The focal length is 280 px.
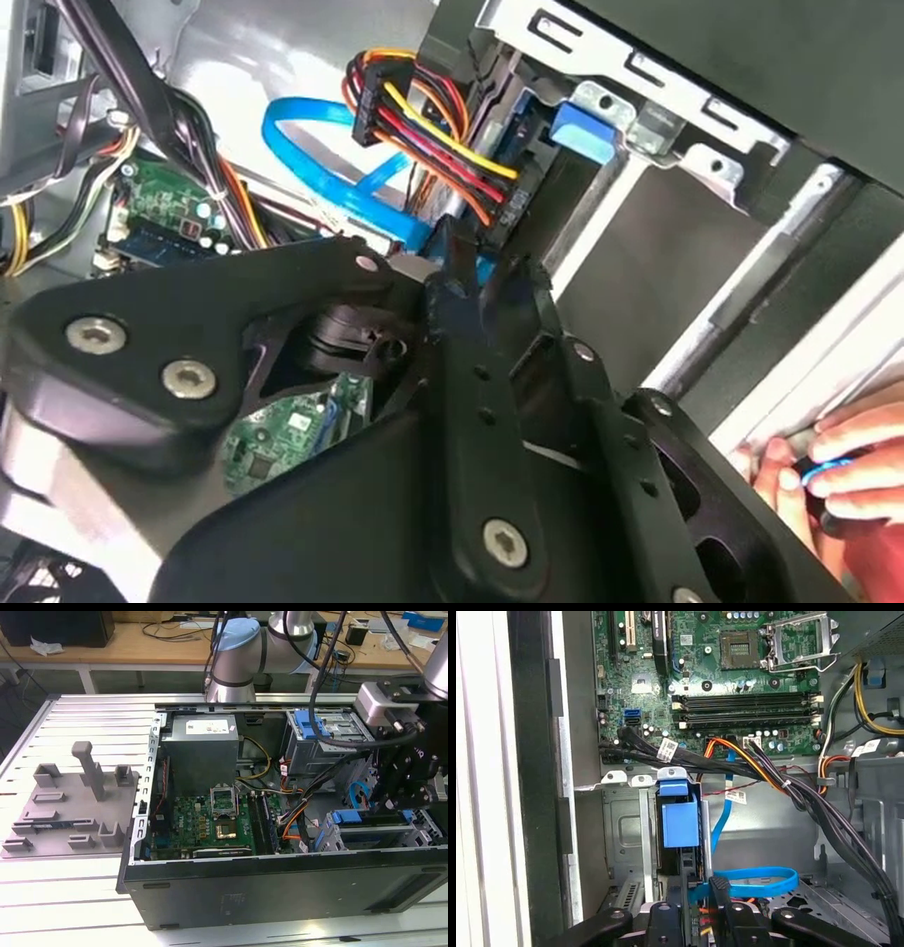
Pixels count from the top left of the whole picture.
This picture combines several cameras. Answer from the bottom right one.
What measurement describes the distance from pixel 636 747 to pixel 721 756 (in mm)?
102

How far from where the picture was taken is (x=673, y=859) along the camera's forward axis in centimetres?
17.2

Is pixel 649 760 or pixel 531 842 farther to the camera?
pixel 649 760

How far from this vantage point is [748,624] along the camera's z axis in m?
0.30

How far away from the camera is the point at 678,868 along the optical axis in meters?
0.17

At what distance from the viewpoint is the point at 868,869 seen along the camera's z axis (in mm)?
200

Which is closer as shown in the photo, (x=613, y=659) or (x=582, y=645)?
(x=582, y=645)

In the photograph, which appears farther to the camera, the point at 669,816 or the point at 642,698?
the point at 642,698

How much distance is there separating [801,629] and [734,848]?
26.0 cm

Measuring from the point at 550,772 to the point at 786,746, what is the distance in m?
0.25

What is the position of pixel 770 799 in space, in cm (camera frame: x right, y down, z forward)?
(10.9, 1.9, 32.8)

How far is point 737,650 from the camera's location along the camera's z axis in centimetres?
30.4

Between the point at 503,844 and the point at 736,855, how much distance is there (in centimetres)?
27.5

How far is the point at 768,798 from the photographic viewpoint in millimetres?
328

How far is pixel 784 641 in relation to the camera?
0.30m

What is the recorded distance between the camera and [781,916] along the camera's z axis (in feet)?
0.35

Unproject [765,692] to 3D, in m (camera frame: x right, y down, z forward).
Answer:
(0.096, -0.100, 0.306)

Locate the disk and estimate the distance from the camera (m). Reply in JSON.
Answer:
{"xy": [680, 821], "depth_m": 0.166}
